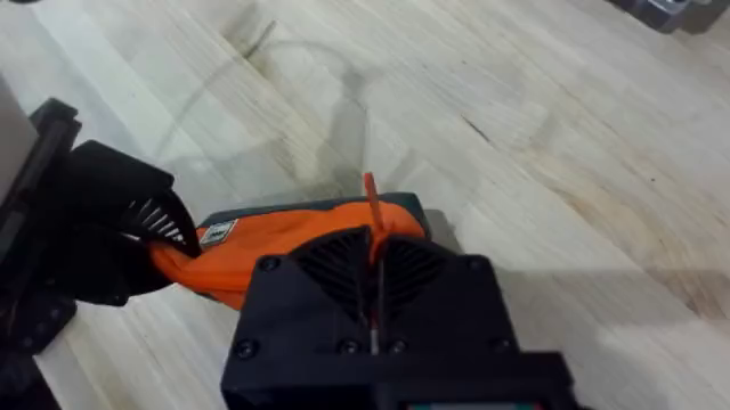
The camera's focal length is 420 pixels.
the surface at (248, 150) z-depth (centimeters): 38
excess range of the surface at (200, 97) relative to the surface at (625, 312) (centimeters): 12
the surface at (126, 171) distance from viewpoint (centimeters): 25
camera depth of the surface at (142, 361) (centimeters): 38
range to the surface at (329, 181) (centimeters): 36
